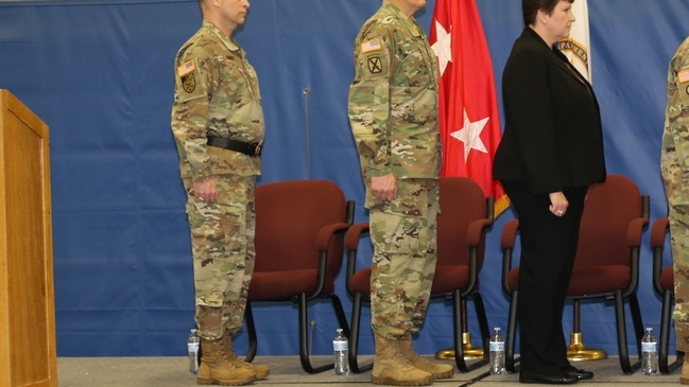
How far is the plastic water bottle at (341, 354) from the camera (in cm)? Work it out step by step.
Edge pixels: (339, 328), (342, 375)
Real size ≈ 21.2 cm
Size in pixels = √((342 − 339)² + (375 − 328)²) = 47 px
Focal length ≈ 1120 px
Depth = focal length × real size ÷ size in pixels = 1120 × 21.2 ÷ 47 = 505.2 cm
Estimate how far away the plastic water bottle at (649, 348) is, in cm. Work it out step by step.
Edge pixels: (648, 327), (650, 376)
Real size ≈ 21.0 cm
Size in pixels = √((650 − 648)² + (376 − 327)²) = 49 px
Depth = focal length × real size ÷ size in pixels = 1120 × 21.0 ÷ 49 = 480.0 cm
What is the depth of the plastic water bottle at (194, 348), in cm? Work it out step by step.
Edge pixels: (193, 328), (193, 374)
Real size ≈ 21.3 cm
Size in pixels = 374 − 328 = 46 px
Depth = focal length × real size ÷ size in pixels = 1120 × 21.3 ÷ 46 = 518.6 cm
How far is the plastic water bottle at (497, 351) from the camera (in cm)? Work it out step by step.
Edge pixels: (496, 327), (498, 375)
Real size ≈ 21.2 cm
Size in pixels = √((498 − 496)² + (375 − 327)²) = 48 px
Depth = focal length × real size ÷ size in pixels = 1120 × 21.2 ÷ 48 = 494.7 cm
